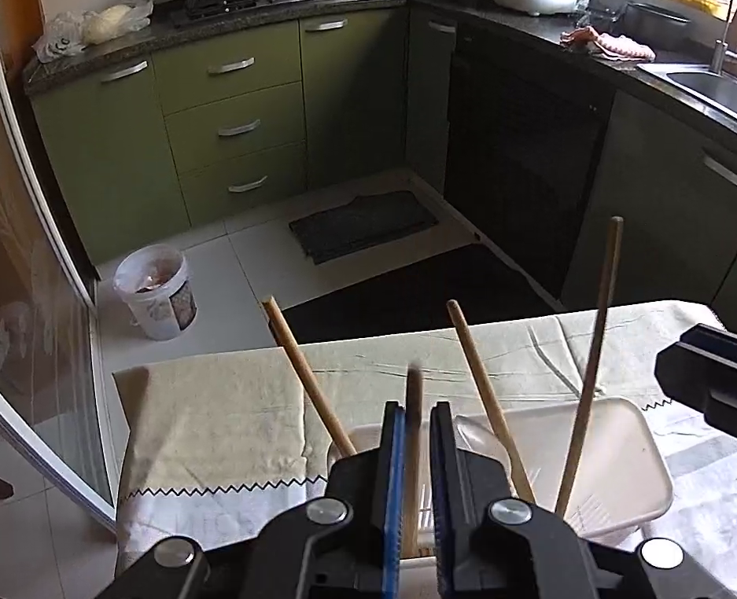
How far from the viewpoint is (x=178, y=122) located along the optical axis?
1379 mm

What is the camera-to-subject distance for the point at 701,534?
0.278 metres

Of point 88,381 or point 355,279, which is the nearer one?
point 88,381

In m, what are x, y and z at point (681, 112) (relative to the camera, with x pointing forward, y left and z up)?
(0.741, -0.595, 0.366)

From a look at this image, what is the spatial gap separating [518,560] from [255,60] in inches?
61.46

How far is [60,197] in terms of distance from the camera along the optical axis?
1.345m

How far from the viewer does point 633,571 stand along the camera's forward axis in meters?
0.061

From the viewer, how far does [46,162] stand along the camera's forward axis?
1253 millimetres

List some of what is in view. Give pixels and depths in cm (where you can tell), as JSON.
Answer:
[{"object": "white plastic holder", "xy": [622, 460], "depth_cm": 18.7}, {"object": "blurred chopstick", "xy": [414, 453]}]

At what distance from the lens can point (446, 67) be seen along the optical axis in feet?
4.559

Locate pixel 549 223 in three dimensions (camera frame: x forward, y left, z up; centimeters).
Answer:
(125.3, -49.3, 21.0)

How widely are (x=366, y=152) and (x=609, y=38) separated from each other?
1.042 m

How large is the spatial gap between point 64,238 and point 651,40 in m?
1.856

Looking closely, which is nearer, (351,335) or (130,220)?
(351,335)

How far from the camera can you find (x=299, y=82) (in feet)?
4.851

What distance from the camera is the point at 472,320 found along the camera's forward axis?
1.386m

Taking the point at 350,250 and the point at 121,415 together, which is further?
the point at 350,250

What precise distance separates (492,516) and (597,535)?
126 millimetres
